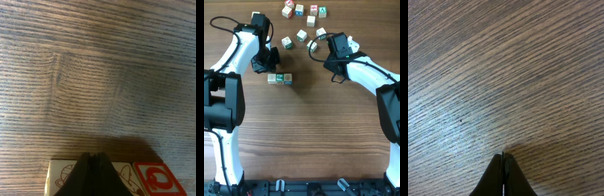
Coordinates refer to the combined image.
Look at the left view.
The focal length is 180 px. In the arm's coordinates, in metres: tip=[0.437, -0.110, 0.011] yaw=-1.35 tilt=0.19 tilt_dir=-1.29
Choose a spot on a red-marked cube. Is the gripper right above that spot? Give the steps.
Red-marked cube: at (158, 179)
Where the gripper would land: (87, 135)
Offset right in the picture ~ 0.048 m
Offset up in the picture ~ -0.034 m
Picture right, in the arm's axes = (cos(yaw), sin(yaw)) = (cos(-1.35), sin(-1.35)) = (0.219, -0.976)
Picture up, in the arm's axes = (-sin(yaw), cos(yaw)) = (0.976, 0.219)
Move = offset right * picture right + offset up * picture up = 0.048 * (0.219, -0.976) + (-0.034) * (0.976, 0.219) = (-0.023, -0.054) m
New position = tip + move = (0.437, -0.110) + (-0.023, -0.054) = (0.414, -0.164) m
Length of the move = sqrt((-0.023)**2 + (-0.054)**2) = 0.059 m
Lined up (within 0.02 m)? 0.059 >= 0.02, so no
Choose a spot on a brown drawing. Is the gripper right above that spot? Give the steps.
Brown drawing: at (61, 173)
Where the gripper would land: (87, 135)
Offset right in the picture ~ -0.018 m
Offset up in the picture ~ -0.018 m
Picture right, in the arm's axes = (cos(yaw), sin(yaw)) = (cos(-1.35), sin(-1.35)) = (0.219, -0.976)
Picture up, in the arm's axes = (-sin(yaw), cos(yaw)) = (0.976, 0.219)
Move = offset right * picture right + offset up * picture up = -0.018 * (0.219, -0.976) + (-0.018) * (0.976, 0.219) = (-0.022, 0.014) m
New position = tip + move = (0.437, -0.110) + (-0.022, 0.014) = (0.415, -0.096) m
Length of the move = sqrt((-0.022)**2 + 0.014**2) = 0.026 m
Lined up (within 0.02 m)? 0.026 >= 0.02, so no
